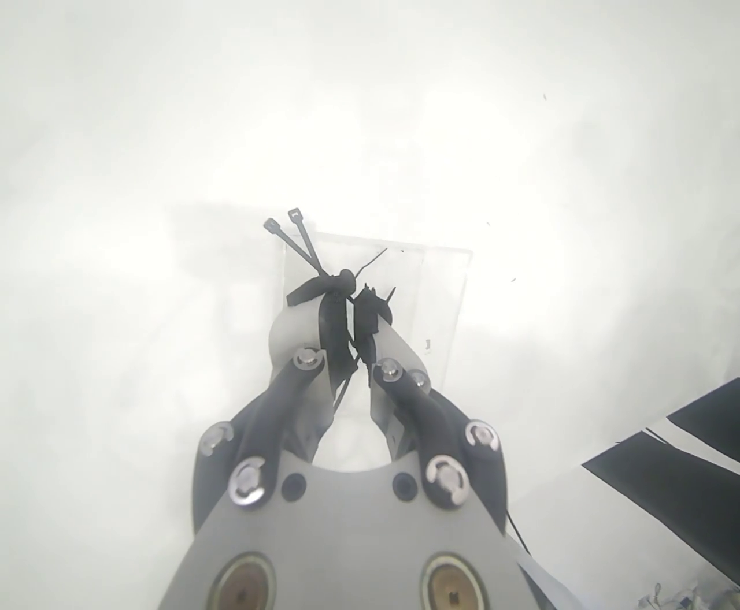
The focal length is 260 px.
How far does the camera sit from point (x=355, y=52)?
5.2in
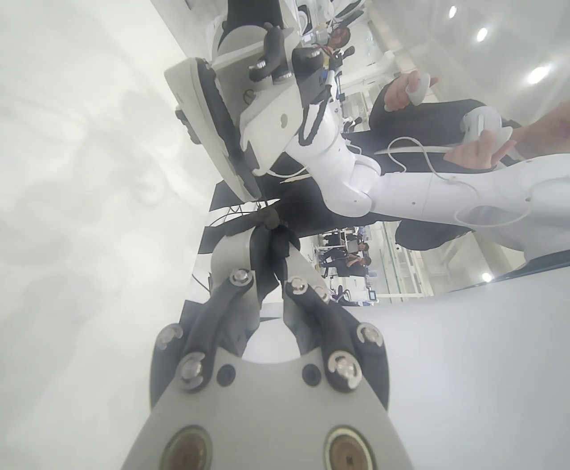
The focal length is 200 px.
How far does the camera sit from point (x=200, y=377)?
2.2in
